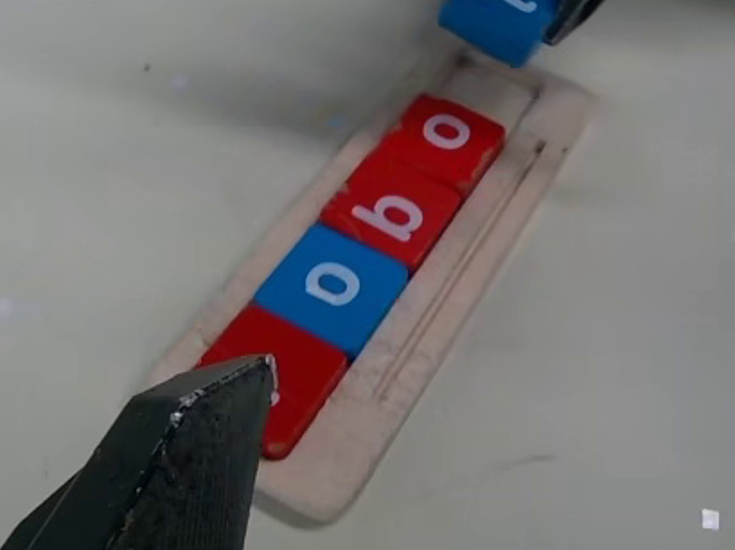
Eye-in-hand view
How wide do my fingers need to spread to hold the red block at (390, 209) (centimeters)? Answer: 3.1 cm
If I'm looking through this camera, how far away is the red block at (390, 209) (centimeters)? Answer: 20.2 cm
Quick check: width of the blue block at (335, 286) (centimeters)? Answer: 3.1 cm
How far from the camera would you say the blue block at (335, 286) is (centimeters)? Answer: 18.7 cm
